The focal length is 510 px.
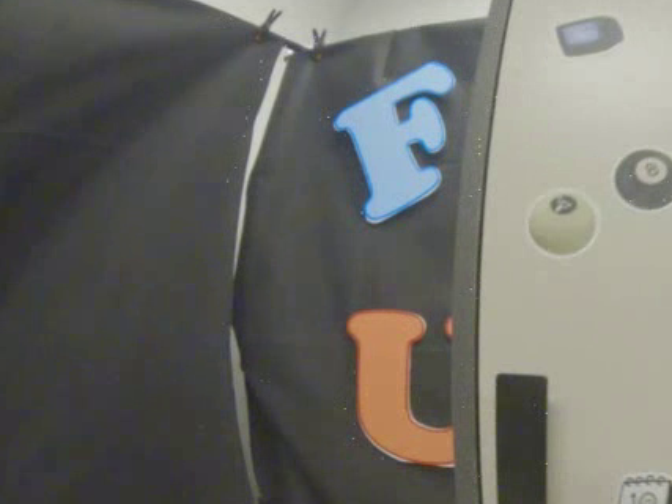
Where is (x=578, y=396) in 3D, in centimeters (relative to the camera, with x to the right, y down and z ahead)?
(15.7, 11.0, 29.4)

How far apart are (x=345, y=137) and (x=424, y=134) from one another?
21.0 centimetres

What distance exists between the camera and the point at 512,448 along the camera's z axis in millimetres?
314

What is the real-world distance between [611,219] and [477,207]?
3.91 inches

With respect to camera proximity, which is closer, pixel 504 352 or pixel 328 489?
pixel 504 352

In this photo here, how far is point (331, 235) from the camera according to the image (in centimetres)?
114.4

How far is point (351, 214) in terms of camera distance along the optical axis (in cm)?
114.1

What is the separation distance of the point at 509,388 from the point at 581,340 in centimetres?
6.4

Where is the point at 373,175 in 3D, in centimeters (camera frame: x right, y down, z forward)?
(7.6, -19.1, 114.0)

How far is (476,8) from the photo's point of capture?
3.979ft

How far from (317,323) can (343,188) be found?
1.135ft

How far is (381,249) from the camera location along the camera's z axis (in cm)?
107.4

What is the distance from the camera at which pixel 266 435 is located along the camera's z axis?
3.646 feet

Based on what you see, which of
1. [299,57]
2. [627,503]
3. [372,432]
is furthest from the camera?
[299,57]

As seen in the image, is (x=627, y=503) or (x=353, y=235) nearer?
(x=627, y=503)

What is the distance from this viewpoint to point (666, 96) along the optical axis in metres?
0.30

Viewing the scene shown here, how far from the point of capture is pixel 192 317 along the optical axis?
3.512 ft

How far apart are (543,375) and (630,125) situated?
21.7cm

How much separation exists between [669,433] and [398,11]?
1469 millimetres

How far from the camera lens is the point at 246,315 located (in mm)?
1176

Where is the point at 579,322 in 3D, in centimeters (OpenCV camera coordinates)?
(16.1, 5.3, 30.4)

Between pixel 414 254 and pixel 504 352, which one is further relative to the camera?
pixel 414 254

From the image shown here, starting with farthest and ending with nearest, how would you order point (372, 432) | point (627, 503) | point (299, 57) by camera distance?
point (299, 57)
point (372, 432)
point (627, 503)
